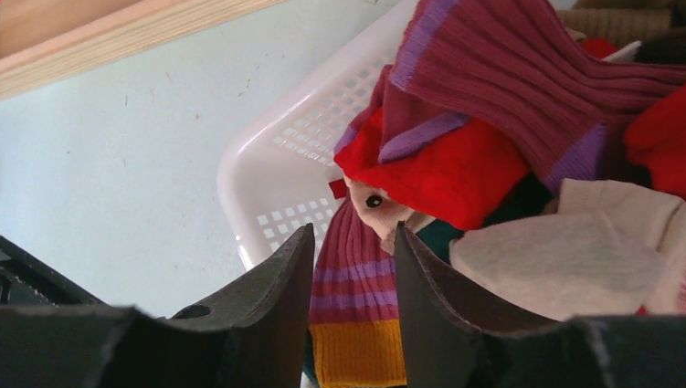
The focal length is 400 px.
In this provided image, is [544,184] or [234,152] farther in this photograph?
[234,152]

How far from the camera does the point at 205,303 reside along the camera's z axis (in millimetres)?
80

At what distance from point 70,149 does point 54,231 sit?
10.9cm

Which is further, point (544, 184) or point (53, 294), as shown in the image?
point (53, 294)

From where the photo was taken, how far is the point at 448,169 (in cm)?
19.1

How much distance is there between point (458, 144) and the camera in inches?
7.43

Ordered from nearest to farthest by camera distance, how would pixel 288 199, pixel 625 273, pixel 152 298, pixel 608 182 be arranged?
pixel 625 273
pixel 608 182
pixel 288 199
pixel 152 298

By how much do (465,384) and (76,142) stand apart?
55.3 cm

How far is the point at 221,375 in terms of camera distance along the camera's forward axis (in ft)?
0.176

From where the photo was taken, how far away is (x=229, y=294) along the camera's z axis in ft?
0.278

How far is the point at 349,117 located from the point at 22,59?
0.397 meters

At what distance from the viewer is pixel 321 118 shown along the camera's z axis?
262mm

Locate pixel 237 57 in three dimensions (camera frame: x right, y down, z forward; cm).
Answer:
(-10.3, -13.3, 38.6)

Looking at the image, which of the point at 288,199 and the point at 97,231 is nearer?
the point at 288,199

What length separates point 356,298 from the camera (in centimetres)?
25.6

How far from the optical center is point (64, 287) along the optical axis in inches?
19.94

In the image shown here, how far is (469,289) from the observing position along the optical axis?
3.40 inches

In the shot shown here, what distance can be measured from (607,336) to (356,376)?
21.9 centimetres

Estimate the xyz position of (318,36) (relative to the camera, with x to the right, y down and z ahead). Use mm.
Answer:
(-22, -141, 351)

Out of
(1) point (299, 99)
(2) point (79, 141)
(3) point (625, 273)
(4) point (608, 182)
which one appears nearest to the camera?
(3) point (625, 273)

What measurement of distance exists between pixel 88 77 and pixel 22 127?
138 mm

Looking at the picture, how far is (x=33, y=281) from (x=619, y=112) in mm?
659

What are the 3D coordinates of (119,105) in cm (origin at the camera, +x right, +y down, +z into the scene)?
(-25.3, -10.1, 45.2)
